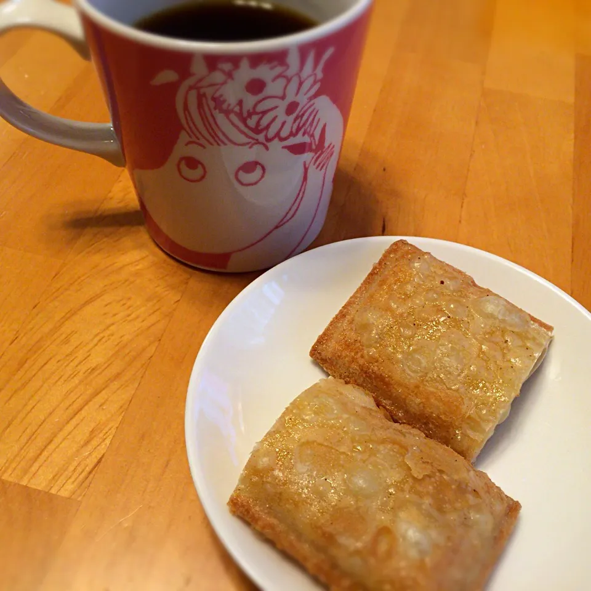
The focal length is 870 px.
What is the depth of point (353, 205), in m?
0.325
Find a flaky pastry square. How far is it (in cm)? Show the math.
Pixel: (434, 347)
Edge pixels: (345, 305), (519, 389)
Apparent size = sqrt((519 - 345)^2 + (389 - 305)^2) = 193 px
Real size: about 5.8 cm
Distance from the camera = focal length * real size / apparent size = 870 * 5.8 / 193 = 26.1 cm
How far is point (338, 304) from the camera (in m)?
0.284
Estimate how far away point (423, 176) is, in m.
0.339
